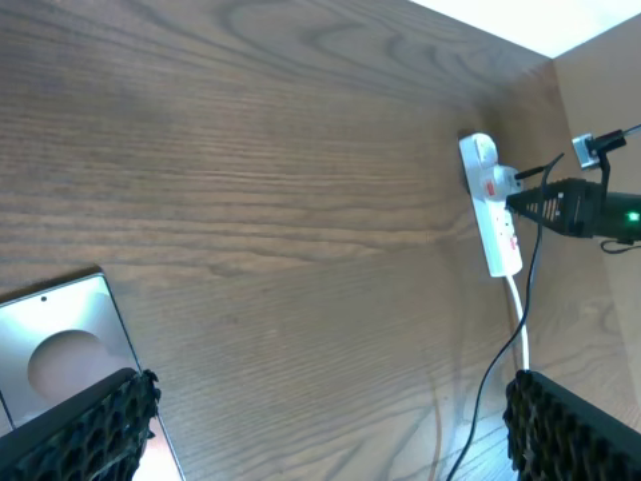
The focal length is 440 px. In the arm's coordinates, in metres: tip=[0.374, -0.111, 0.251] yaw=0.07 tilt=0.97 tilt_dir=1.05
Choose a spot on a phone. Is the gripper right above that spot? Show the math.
Phone: pixel (48, 329)
Where the gripper would land: (86, 377)
Offset right in the image ≈ -0.027 m
Offset up in the image ≈ 0.030 m
Image right, in the arm's axes = (cos(yaw), sin(yaw)) = (cos(0.07), sin(0.07)) = (0.998, 0.070)
Image up, in the arm's axes = (-sin(yaw), cos(yaw)) = (-0.070, 0.998)
Move = offset right · image right + offset up · image up = -0.027 · (0.998, 0.070) + 0.030 · (-0.070, 0.998) = (-0.029, 0.028) m
Target = tip + move = (0.374, -0.111) + (-0.029, 0.028) = (0.345, -0.083) m
Distance to move = √((-0.029)² + 0.028²) = 0.040 m
Lined up (within 0.02 m)? 0.040 ≥ 0.02, so no
